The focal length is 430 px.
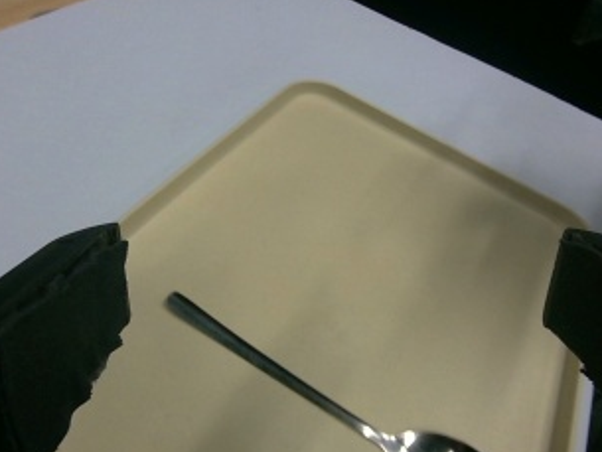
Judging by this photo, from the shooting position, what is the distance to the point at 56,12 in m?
0.377

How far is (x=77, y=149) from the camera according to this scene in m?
0.286

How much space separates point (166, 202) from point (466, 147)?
0.840 feet

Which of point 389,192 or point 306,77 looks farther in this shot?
point 306,77

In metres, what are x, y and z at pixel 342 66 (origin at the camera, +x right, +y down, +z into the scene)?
(0.040, -0.154, 0.412)

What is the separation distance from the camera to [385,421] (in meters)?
0.216

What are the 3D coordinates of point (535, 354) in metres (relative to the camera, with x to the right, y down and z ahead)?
(0.141, 0.077, 0.257)

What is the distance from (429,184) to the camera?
13.05 inches

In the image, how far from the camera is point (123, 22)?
388 millimetres

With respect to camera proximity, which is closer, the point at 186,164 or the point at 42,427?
the point at 42,427

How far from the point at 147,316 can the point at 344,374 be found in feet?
0.356

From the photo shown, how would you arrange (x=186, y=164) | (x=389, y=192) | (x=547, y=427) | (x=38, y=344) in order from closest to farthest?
(x=38, y=344) < (x=547, y=427) < (x=186, y=164) < (x=389, y=192)

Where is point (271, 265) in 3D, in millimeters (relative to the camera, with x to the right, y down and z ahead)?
(-18, 24, 259)

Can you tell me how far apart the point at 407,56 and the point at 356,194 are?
22.0 centimetres

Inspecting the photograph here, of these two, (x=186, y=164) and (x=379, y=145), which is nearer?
(x=186, y=164)

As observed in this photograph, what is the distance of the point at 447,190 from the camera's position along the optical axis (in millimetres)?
331

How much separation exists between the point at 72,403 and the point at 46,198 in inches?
8.94

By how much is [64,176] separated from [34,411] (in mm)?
246

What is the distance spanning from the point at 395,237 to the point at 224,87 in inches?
7.48

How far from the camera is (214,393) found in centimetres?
20.7

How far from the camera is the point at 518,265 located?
0.298 meters

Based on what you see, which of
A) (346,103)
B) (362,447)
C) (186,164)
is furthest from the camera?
(346,103)

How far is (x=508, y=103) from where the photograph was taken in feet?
1.413
